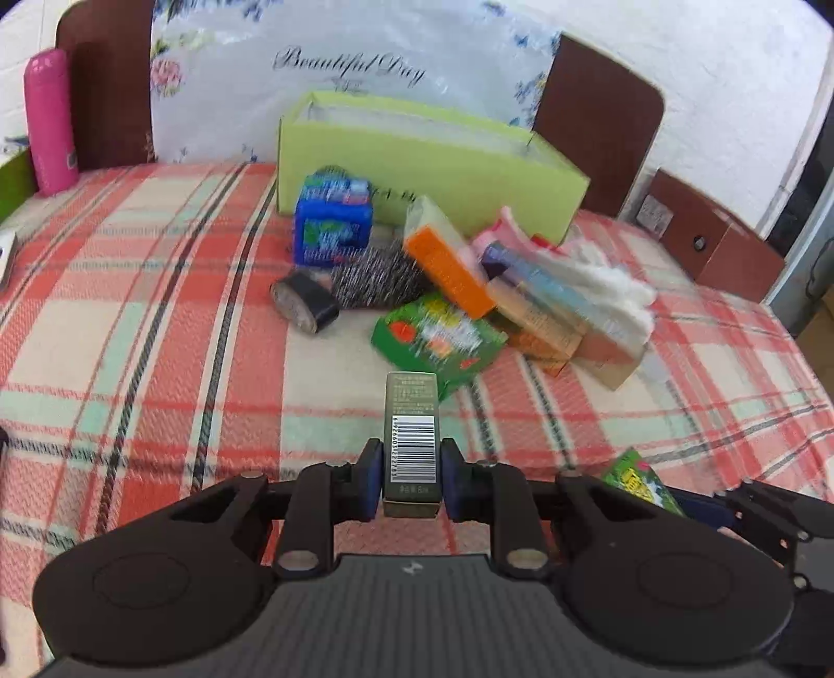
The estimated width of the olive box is 21 mm.
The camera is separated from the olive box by 141 mm.
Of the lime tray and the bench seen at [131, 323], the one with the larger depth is the lime tray.
